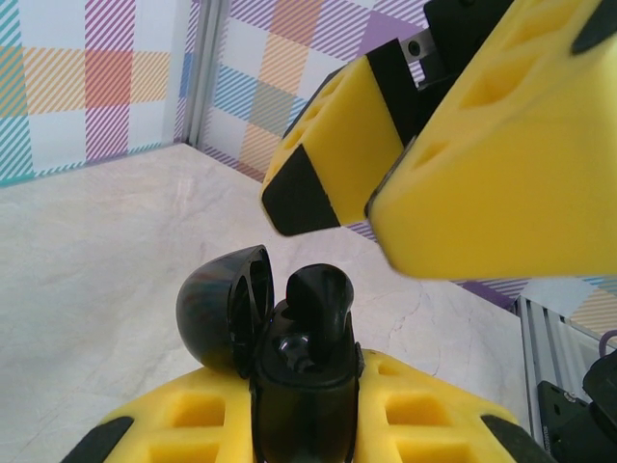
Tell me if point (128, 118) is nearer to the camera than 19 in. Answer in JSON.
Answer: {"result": false}
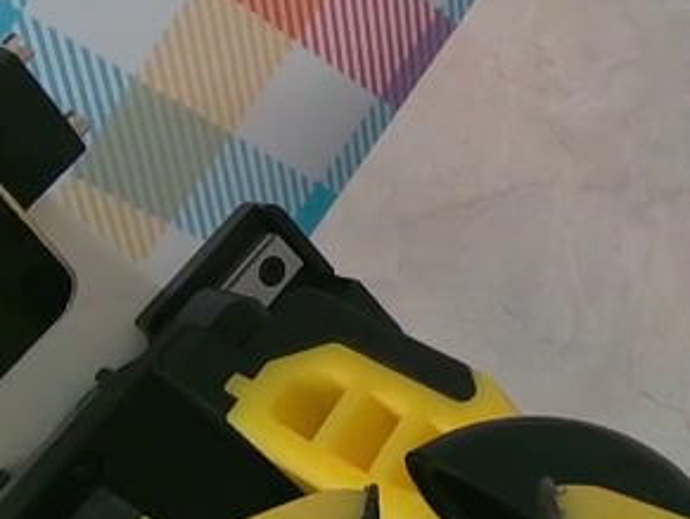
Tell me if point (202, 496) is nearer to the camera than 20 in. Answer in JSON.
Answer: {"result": true}
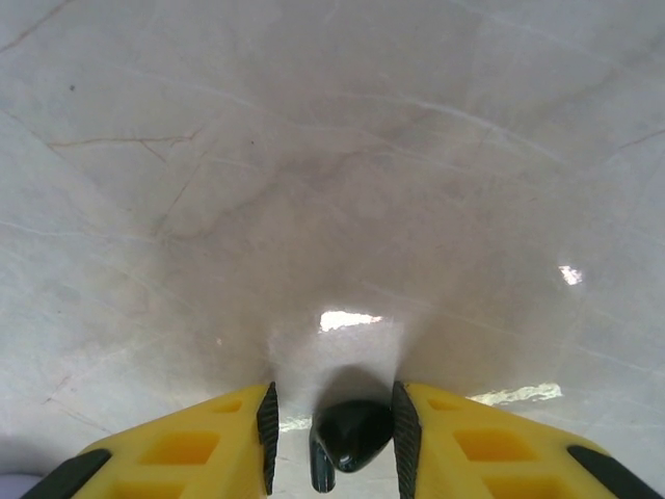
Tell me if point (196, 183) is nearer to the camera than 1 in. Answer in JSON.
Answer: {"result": false}
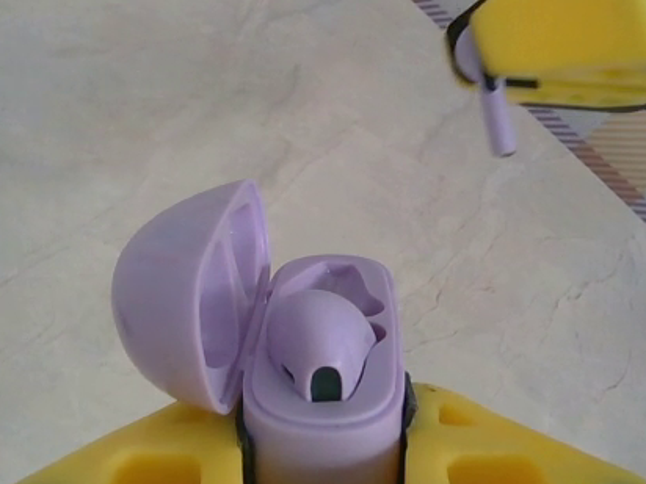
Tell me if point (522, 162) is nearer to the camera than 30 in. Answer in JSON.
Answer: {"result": true}
